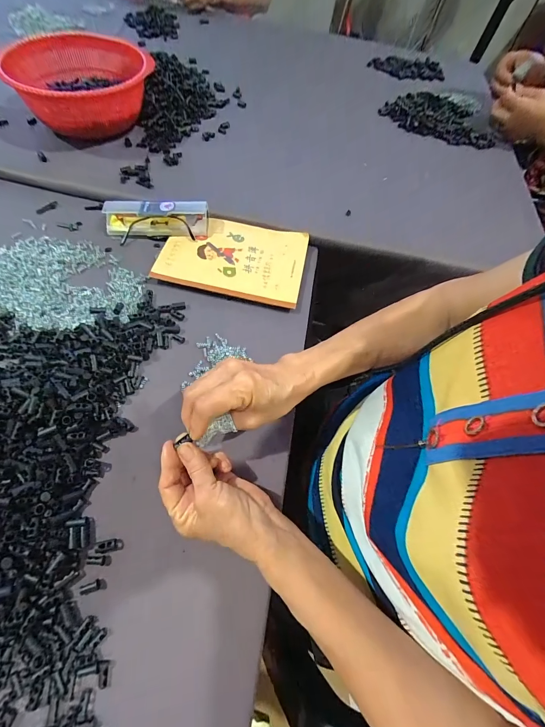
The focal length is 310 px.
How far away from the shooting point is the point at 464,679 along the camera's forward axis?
22.6cm

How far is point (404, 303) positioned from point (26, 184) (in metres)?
0.63

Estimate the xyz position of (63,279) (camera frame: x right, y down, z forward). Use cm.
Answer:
(-29.5, -11.7, 41.0)

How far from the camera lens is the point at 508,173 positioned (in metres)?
0.78

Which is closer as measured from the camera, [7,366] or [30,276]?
[7,366]

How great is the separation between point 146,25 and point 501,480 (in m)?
1.27

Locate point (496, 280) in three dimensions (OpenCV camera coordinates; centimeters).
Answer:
(21.3, -7.9, 32.0)

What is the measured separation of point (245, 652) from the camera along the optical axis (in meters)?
0.25

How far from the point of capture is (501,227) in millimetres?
834

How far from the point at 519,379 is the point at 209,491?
23.2 centimetres

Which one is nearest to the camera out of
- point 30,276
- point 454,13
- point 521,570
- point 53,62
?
point 521,570

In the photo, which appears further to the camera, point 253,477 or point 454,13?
point 454,13

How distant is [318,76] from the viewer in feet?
2.69

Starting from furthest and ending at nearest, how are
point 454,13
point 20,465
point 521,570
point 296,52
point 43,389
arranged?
1. point 454,13
2. point 296,52
3. point 43,389
4. point 20,465
5. point 521,570

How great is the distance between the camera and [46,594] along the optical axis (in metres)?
0.25

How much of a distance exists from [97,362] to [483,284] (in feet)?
1.37

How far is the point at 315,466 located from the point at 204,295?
27.2cm

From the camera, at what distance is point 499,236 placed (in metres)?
0.85

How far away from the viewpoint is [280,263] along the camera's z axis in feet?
1.54

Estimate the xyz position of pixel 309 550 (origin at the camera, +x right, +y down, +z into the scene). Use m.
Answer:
(0.028, 0.154, 0.254)

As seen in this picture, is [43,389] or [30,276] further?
[30,276]

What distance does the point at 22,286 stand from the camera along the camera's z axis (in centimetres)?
38.9
